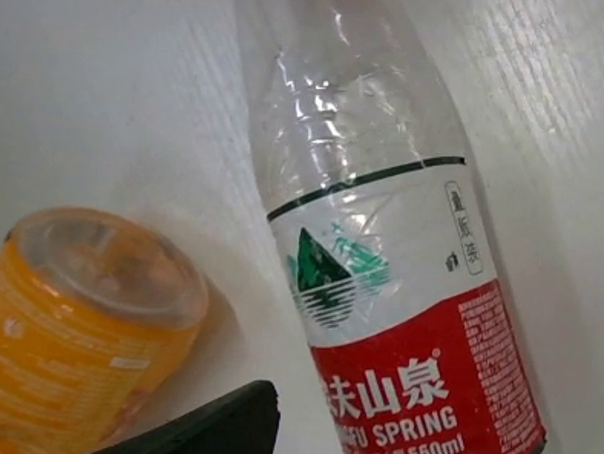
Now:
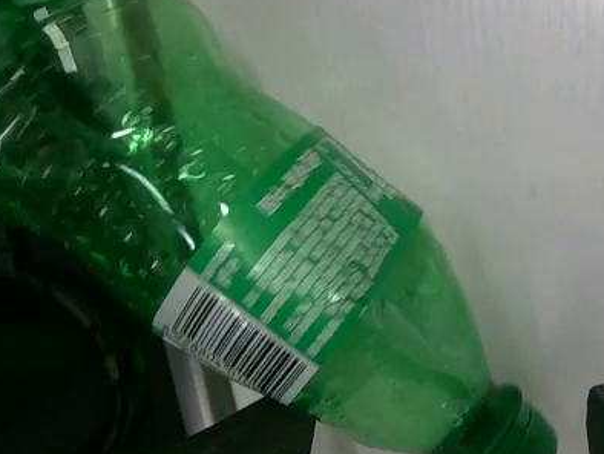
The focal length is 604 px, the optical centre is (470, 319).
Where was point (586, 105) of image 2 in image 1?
out of view
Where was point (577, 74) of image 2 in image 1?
out of view
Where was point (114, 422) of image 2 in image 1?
moved
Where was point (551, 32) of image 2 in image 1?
out of view
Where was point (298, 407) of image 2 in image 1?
on the gripper
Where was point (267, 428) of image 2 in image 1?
on the gripper
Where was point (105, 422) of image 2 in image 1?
moved
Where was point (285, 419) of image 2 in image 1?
on the gripper
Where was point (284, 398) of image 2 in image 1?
on the gripper
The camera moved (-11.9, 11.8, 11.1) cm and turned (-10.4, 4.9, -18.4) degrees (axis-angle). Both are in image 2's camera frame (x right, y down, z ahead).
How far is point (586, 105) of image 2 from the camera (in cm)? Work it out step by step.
Same point in image 1: out of view, so can't triangulate
Depth by eye ≈ 14.8 cm
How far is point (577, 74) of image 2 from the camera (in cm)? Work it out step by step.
Same point in image 1: out of view, so can't triangulate
Depth by eye ≈ 14.6 cm
